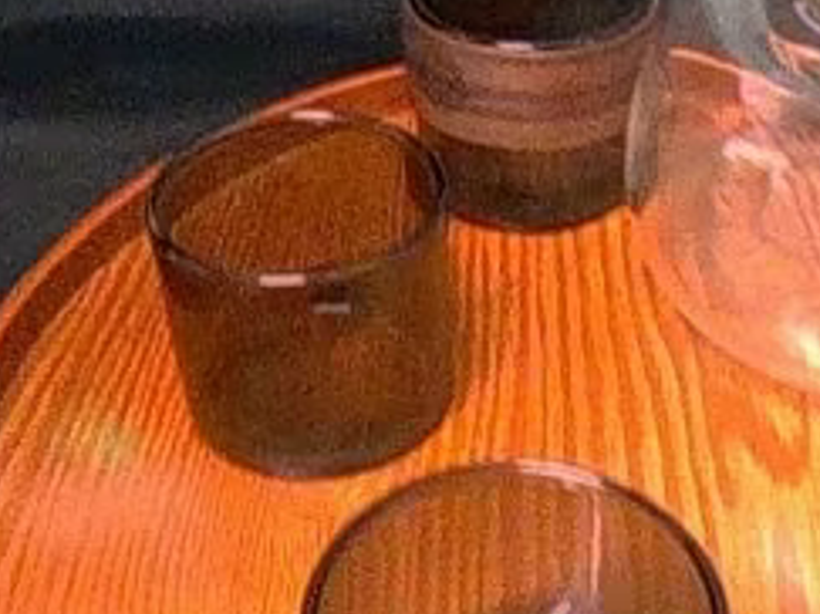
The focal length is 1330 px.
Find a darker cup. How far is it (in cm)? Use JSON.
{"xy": [298, 224], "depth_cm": 33.5}
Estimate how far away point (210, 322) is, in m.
0.283
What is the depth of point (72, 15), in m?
0.496
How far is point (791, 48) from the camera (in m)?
0.300
